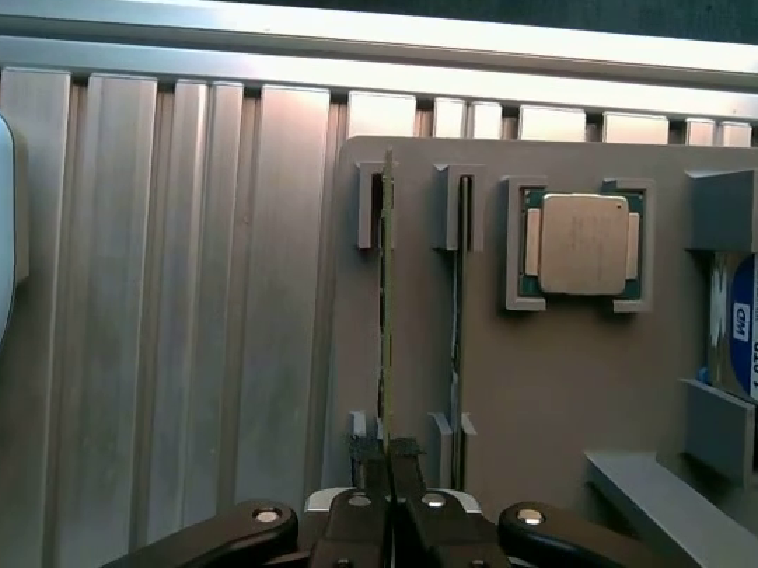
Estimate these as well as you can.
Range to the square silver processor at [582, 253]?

23.5cm

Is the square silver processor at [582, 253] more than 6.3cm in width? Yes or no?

no

